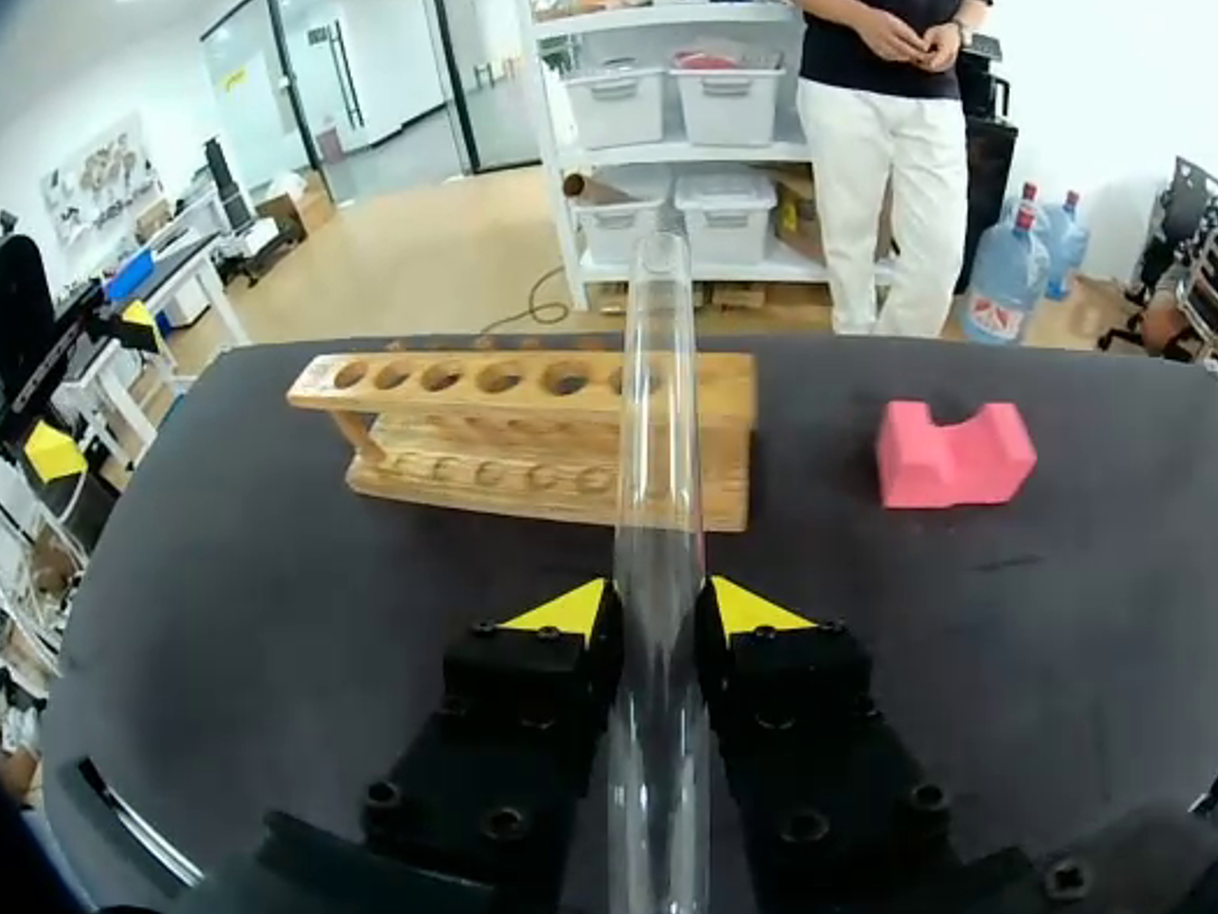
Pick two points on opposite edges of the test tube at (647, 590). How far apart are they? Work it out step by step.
True size ≈ 1.9 cm
Edge pixels: (615, 590), (701, 590)
Size in the image = 701 − 615 = 86 px
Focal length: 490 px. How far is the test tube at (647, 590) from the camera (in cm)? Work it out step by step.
Depth = focal length × true size / size in the image = 490 × 1.9 / 86 = 10.8 cm
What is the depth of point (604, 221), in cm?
143.7
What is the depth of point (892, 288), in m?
1.141
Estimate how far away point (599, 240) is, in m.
1.495
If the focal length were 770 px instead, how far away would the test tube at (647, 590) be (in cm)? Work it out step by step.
Depth = focal length × true size / size in the image = 770 × 1.9 / 86 = 17.0 cm
